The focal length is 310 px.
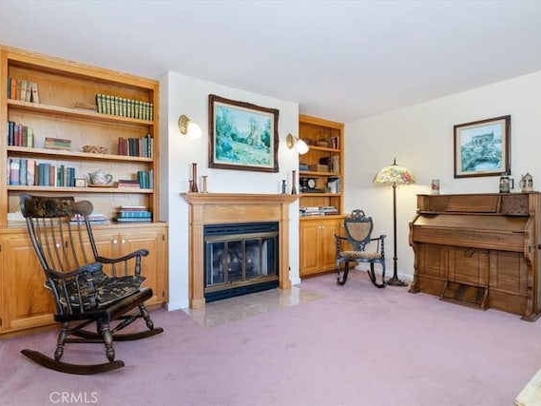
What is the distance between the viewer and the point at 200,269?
3.25 metres

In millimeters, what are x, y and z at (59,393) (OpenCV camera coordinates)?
(-1212, 1091, 1729)

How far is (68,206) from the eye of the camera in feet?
8.02

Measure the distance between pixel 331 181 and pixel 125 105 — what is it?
3349 millimetres

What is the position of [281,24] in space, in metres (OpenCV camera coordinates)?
(0.08, -1.34, 2.30)

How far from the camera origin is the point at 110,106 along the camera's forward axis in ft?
10.2

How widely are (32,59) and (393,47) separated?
3.20 metres

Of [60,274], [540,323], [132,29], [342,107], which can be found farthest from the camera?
[342,107]

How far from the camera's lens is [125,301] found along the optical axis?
2109mm

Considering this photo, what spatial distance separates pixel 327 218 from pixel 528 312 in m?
2.46

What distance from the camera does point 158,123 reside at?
3314 mm

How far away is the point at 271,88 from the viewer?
3.64 m

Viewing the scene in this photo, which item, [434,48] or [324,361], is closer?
[324,361]

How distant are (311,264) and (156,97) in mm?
3007

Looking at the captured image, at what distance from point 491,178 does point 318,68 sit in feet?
7.73

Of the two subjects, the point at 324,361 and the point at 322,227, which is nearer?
the point at 324,361

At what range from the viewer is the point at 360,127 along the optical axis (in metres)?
5.05

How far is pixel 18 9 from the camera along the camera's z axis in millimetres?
2110

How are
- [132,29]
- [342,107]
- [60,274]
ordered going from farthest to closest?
[342,107]
[132,29]
[60,274]

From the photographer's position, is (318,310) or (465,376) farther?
(318,310)

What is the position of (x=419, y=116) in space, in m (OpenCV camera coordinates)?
(2.04, -1.18, 4.27)

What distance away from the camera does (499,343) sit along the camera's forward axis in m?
2.42

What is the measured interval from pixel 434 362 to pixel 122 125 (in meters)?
3.63
